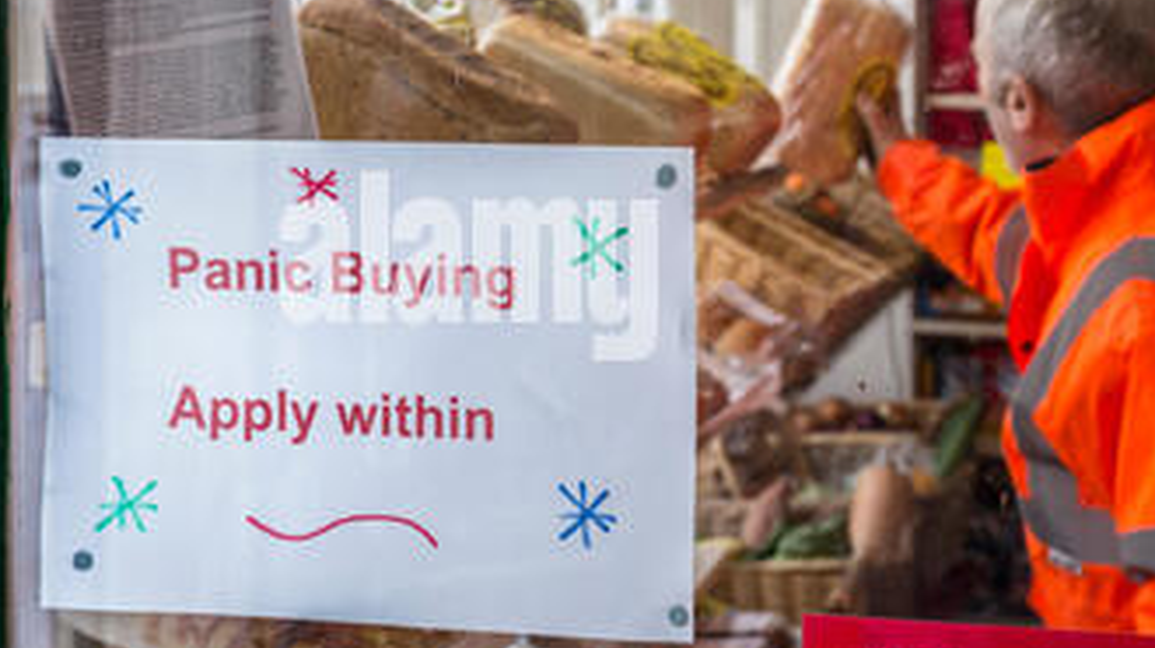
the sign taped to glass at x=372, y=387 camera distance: 4.2 feet.
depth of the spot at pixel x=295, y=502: 4.2 feet.
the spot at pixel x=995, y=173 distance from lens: 4.1 feet.
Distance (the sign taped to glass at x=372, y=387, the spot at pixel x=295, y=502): 0.2 feet.
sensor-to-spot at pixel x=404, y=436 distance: 4.2 feet.
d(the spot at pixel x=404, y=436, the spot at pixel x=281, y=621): 0.4 feet.
